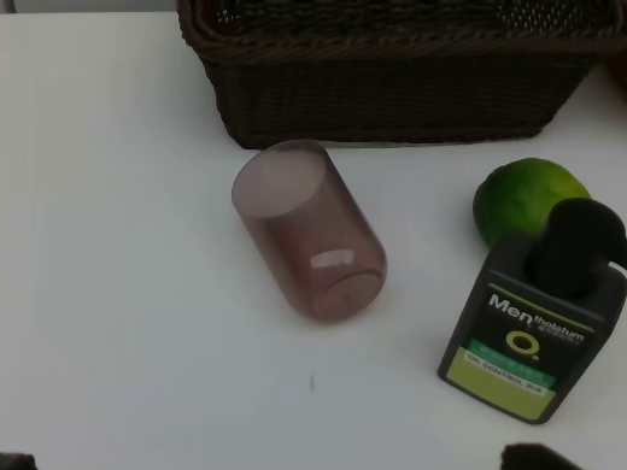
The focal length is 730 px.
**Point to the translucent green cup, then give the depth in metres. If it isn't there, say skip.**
skip

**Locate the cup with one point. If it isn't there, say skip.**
(310,230)

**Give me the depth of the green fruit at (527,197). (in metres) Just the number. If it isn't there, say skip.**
0.440

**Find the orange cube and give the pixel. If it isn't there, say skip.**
skip

